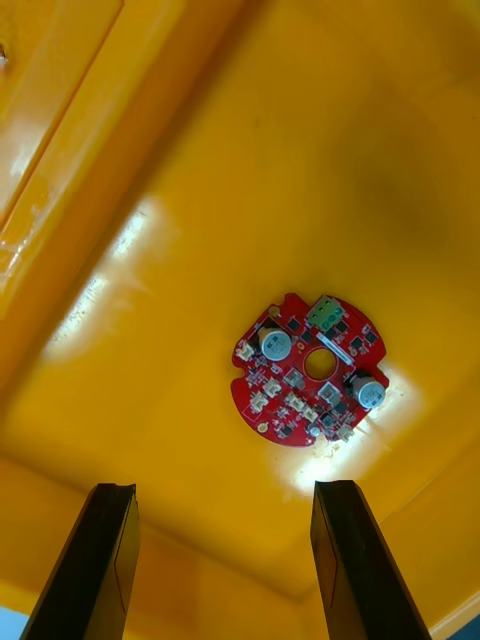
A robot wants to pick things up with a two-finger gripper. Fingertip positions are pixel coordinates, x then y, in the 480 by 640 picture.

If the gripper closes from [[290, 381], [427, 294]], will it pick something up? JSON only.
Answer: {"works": false, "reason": "finger_hits_object"}

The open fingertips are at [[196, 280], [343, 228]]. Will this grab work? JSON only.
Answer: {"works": false, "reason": "misses"}

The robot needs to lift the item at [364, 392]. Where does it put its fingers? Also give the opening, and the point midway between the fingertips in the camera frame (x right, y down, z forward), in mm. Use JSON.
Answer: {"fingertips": [[249, 430], [387, 365]], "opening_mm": 90, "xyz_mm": [51, 53, 233]}

